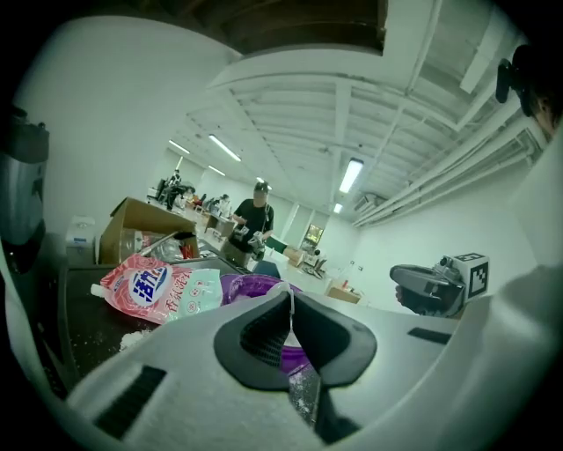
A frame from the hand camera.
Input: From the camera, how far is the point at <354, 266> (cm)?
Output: 395.0 cm
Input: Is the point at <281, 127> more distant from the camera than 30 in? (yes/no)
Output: yes
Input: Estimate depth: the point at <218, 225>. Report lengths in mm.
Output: 4331 mm
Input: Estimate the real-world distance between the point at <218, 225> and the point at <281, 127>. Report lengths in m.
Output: 3.688 m
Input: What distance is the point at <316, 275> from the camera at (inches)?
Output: 183.0 in
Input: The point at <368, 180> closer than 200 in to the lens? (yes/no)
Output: yes
